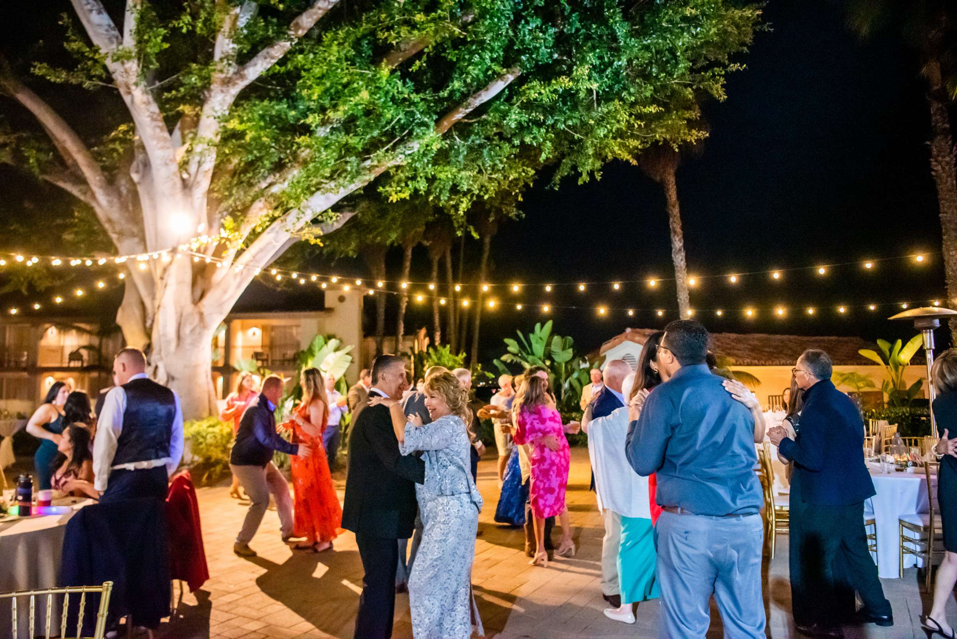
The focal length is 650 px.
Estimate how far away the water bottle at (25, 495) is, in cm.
454.7
